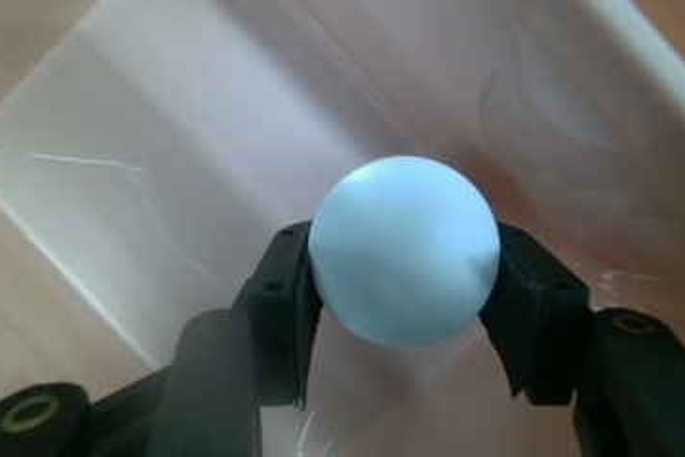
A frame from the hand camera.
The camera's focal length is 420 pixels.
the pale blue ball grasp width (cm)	3.8
